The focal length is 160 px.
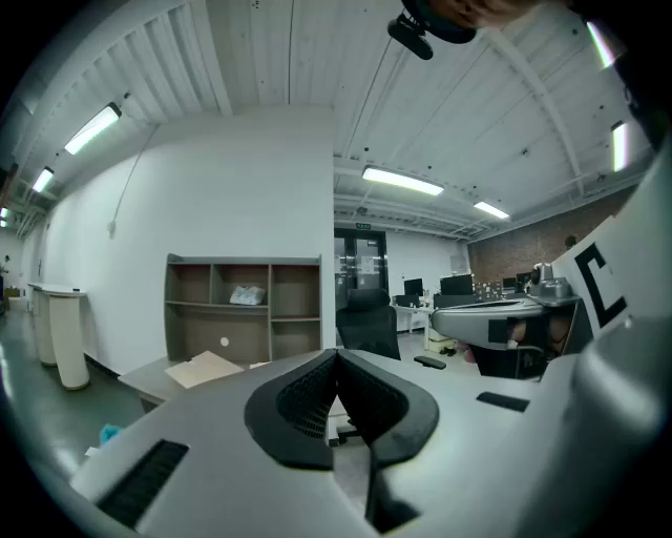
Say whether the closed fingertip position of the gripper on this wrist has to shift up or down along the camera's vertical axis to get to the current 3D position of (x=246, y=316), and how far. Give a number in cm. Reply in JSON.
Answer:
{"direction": "down", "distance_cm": 20.4}

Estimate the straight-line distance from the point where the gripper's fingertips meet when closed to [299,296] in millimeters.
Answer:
809

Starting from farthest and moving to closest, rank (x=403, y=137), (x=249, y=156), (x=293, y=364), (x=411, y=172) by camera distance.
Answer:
(x=411, y=172)
(x=403, y=137)
(x=249, y=156)
(x=293, y=364)

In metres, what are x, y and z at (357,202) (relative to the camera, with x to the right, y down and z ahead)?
(0.402, -1.243, 2.696)

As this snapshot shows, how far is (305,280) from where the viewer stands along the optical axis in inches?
35.60

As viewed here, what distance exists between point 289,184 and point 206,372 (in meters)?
1.14

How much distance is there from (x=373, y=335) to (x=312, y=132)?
1.71 metres

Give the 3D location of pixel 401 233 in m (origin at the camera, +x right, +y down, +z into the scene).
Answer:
(1.754, -0.996, 3.948)

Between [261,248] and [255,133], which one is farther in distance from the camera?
[255,133]

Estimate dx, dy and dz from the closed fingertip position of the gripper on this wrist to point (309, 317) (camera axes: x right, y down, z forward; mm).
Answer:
(-139, 182, 671)

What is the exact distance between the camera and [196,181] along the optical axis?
0.84 meters

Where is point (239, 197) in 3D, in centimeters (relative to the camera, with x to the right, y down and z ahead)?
(-62.1, -48.8, 89.3)

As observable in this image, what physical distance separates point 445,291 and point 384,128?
2433 millimetres

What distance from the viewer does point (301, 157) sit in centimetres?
101.4

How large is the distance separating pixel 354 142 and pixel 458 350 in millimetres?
3566

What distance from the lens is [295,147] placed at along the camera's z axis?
1016mm

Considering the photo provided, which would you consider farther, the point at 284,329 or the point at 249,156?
the point at 249,156

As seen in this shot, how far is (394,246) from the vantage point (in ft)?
12.62

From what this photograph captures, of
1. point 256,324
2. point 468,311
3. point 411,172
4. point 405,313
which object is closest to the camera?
point 468,311

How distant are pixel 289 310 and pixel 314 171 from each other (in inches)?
37.38

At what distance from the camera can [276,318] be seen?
2.397ft

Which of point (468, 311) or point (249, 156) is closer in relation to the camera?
point (468, 311)

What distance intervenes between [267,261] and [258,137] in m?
1.08

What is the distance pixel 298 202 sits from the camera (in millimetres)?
962

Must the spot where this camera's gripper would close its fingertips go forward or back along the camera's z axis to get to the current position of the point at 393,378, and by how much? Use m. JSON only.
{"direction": "back", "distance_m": 0.047}

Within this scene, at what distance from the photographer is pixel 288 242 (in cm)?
91.8

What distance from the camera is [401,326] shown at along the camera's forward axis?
11.295 ft
